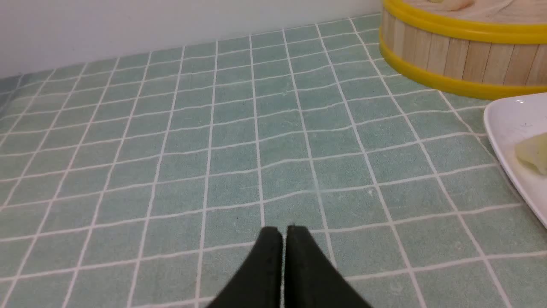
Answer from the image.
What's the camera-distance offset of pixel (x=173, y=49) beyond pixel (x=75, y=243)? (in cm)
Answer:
Roughly 22.2 cm.
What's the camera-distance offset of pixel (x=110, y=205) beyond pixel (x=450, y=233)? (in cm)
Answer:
Roughly 5.6 cm.
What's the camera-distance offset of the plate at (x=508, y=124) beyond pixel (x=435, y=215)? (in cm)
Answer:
Roughly 4.5 cm.
